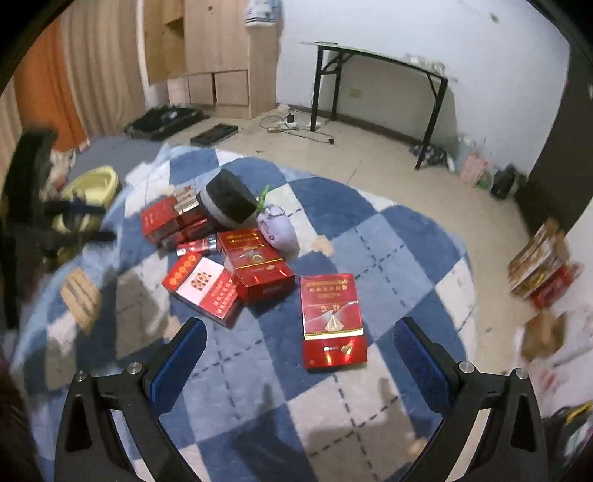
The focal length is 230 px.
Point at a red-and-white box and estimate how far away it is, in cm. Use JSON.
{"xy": [202, 289], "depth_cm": 23.0}
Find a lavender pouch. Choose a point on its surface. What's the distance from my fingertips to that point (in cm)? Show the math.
Where the fingertips would meet: at (299, 313), depth ≈ 12.9 cm
Lavender pouch: at (278, 228), depth ≈ 25.7 cm
Ahead = object depth - fingertip depth = 25.7 - 12.9 = 12.8 cm
Right of the fingertips ≈ -2.2 cm
Down from the fingertips ≈ -6.1 cm
Distance = √(ahead² + right² + down²) = √(12.8² + (-2.2)² + (-6.1)²) = 14.3 cm
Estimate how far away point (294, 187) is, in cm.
34.9
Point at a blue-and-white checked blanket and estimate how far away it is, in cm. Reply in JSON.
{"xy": [371, 237], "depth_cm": 28.9}
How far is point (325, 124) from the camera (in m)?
1.61
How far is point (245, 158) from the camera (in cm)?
40.2
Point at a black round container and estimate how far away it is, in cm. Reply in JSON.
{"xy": [230, 202], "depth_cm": 26.3}
